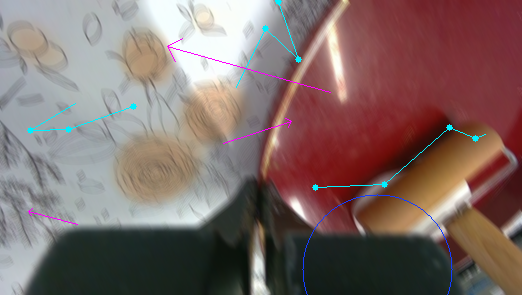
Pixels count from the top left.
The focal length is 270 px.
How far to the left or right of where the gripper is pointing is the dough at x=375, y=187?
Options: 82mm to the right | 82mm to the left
82mm to the right
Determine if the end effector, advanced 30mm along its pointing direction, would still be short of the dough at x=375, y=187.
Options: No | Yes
No
